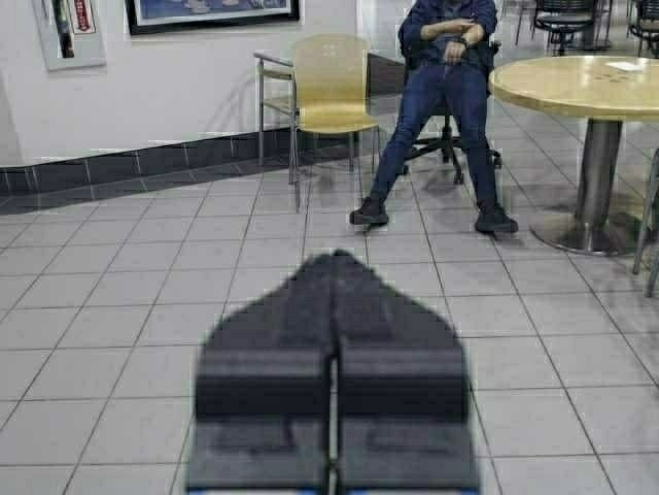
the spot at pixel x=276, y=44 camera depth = 3.61 m
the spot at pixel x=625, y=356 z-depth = 2.06 m
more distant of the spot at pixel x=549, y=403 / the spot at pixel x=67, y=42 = the spot at pixel x=67, y=42
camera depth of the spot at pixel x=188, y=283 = 2.59 m
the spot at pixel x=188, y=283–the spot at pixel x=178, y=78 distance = 1.39 m
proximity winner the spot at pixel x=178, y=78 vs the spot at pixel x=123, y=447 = the spot at pixel x=123, y=447
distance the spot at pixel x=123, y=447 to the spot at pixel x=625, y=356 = 1.50 m
